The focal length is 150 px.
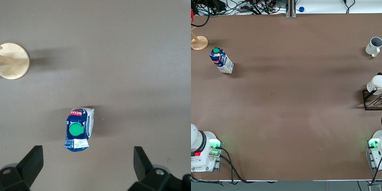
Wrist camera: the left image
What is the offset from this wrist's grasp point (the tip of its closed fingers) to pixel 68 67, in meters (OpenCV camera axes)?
(-0.088, -0.165, 0.389)

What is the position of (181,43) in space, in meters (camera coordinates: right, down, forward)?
(0.308, -0.187, 0.547)

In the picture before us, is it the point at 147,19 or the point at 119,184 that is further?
the point at 119,184

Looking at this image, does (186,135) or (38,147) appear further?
(186,135)

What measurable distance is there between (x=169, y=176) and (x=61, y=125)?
0.509m

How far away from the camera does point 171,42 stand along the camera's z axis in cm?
54.7

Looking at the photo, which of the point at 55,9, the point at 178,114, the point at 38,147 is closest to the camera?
the point at 38,147

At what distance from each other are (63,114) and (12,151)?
239mm

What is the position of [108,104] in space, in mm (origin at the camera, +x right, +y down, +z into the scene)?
(46, 34, 567)

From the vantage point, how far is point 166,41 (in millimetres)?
546

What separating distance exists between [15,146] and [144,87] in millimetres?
529

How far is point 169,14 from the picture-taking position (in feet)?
1.764

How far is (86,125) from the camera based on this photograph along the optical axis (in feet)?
1.462

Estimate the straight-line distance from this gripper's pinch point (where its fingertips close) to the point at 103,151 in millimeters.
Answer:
449

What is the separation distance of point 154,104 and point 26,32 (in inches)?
20.70

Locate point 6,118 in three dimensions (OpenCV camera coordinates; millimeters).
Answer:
(-330, 85, 570)

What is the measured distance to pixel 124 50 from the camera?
0.548 meters

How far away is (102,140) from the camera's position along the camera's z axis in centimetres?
58.0

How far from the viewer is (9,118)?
570 mm

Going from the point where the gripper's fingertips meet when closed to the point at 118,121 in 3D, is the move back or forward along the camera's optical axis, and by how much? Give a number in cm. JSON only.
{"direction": "forward", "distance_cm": 41.0}

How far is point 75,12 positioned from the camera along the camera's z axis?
53.5cm

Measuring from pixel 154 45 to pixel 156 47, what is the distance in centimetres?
1.0

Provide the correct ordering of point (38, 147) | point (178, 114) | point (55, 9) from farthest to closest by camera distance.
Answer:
1. point (178, 114)
2. point (55, 9)
3. point (38, 147)

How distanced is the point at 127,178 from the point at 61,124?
333 mm

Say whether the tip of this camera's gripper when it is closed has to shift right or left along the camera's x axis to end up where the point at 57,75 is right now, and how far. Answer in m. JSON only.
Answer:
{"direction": "left", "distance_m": 0.130}

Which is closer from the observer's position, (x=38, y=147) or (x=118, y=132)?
(x=38, y=147)

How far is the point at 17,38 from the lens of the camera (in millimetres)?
542
